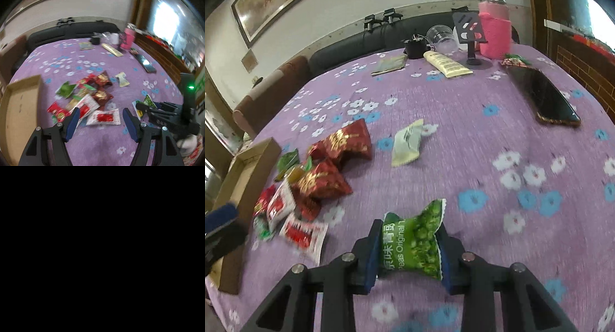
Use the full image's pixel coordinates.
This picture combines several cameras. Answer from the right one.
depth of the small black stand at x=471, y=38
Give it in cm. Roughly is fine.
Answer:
Around 26 centimetres
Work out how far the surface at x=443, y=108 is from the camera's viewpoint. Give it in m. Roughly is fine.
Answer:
Around 0.22 metres
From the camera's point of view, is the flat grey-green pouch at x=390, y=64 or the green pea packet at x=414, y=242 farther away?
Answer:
The flat grey-green pouch
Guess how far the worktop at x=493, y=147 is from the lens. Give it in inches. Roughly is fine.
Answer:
Around 6 inches
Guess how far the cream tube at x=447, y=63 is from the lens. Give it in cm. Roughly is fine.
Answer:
Around 28 centimetres
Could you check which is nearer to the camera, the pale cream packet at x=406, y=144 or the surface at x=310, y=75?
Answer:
The pale cream packet at x=406, y=144
